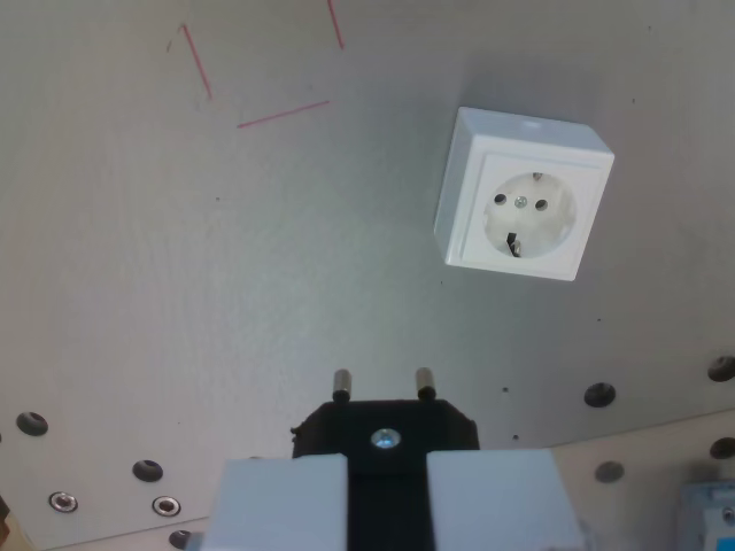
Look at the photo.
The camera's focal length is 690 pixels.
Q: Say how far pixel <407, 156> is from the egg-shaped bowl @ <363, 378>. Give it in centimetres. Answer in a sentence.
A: There isn't an egg-shaped bowl in this view.
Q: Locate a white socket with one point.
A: <524, 196>
